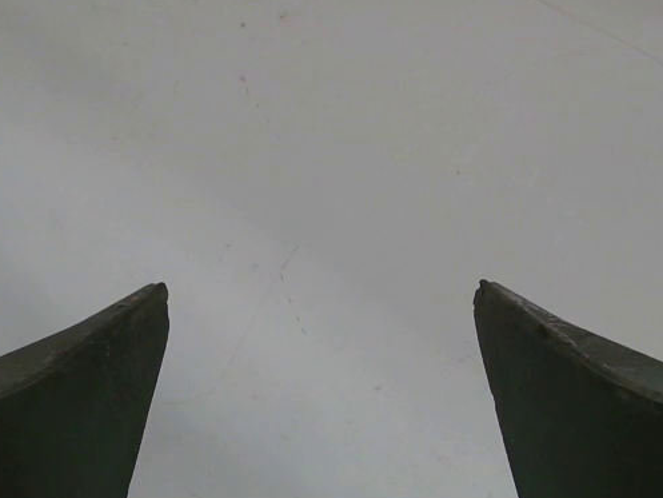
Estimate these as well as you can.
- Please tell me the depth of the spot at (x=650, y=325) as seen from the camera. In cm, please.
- 39 cm
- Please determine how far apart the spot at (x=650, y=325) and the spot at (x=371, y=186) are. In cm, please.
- 24 cm
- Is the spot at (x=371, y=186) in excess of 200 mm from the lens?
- Yes
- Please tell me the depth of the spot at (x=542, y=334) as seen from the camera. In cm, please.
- 11 cm
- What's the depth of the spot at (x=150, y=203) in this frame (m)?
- 0.43 m
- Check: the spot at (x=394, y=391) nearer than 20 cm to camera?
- No
